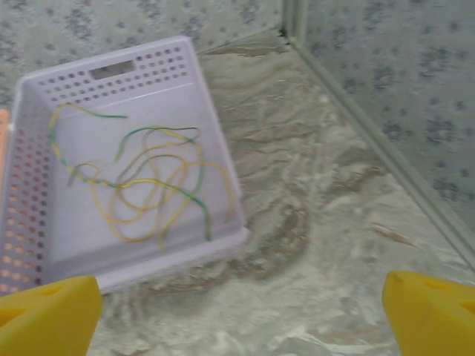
(1) Lateral shift needed to align the end effector with the lavender basket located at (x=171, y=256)?
Options: left: 6.2 cm | right: 6.2 cm
Solution: left: 6.2 cm
(2) How far must the jaws travel forward to reach the level of the lavender basket?
Options: 7.6 cm | 2.2 cm | 14.1 cm | 4.1 cm
Solution: 14.1 cm
